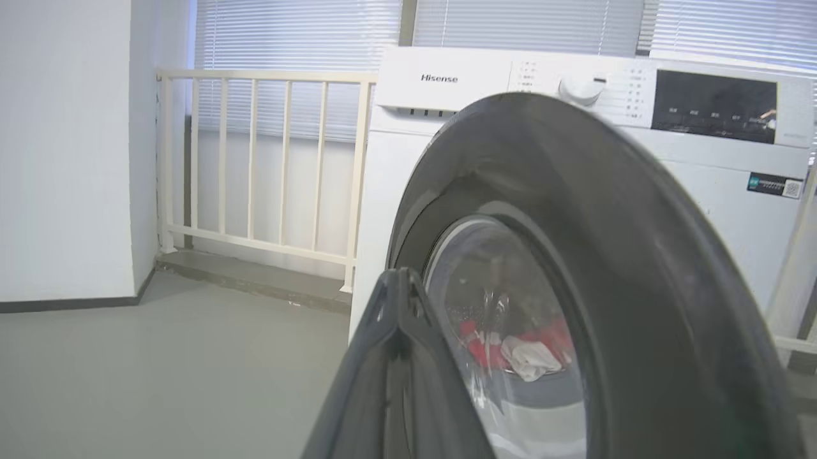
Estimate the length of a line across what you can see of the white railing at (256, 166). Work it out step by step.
Real size ≈ 73.6 cm
Opposite edges: (247, 246), (267, 71)
Size in pixels = √((267 - 247)² + (246 - 71)²) = 176 px
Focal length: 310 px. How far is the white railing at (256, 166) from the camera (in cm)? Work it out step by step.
Depth = focal length × real size / size in pixels = 310 × 73.6 / 176 = 129.6 cm
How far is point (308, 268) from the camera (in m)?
1.455
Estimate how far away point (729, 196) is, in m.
0.377
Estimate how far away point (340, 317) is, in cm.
130.0
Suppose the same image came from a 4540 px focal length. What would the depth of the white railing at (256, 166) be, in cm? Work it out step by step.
Depth = focal length × real size / size in pixels = 4540 × 73.6 / 176 = 1898.5 cm
